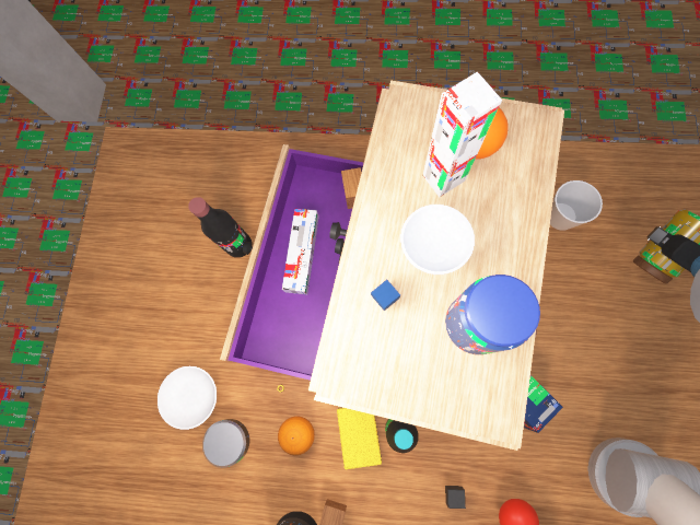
the jar near (492, 315) camera depth: 44 cm.
camera depth of the bottle near (220, 228): 81 cm.
depth to the spot at (452, 500): 79 cm.
sensor-to-sponge near (358, 439) distance: 82 cm.
